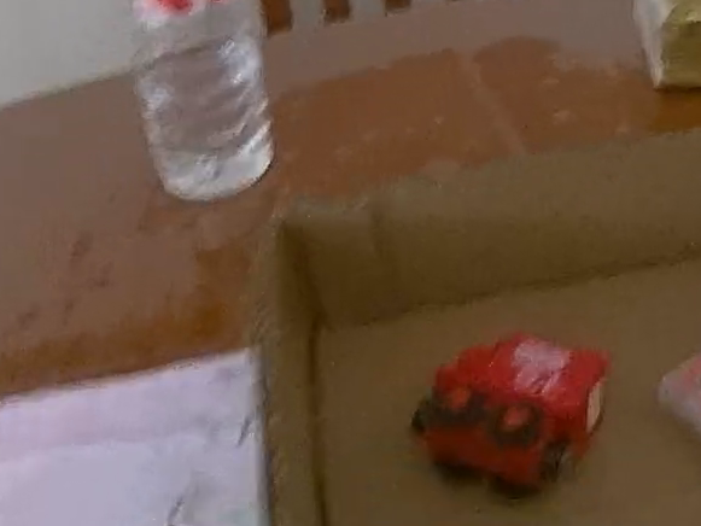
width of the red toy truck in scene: 0.053 meters.
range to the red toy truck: 0.280 meters.
